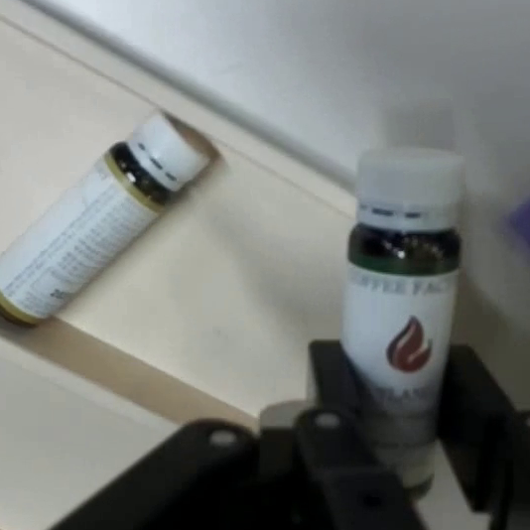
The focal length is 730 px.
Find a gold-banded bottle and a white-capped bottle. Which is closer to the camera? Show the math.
Gold-banded bottle: pixel (75, 221), depth ≈ 21.0 cm
White-capped bottle: pixel (404, 316), depth ≈ 15.0 cm
Depths: 15.0 < 21.0
Answer: white-capped bottle
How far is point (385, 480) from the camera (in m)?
0.102
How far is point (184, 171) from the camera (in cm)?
20.9
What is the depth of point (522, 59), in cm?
21.5
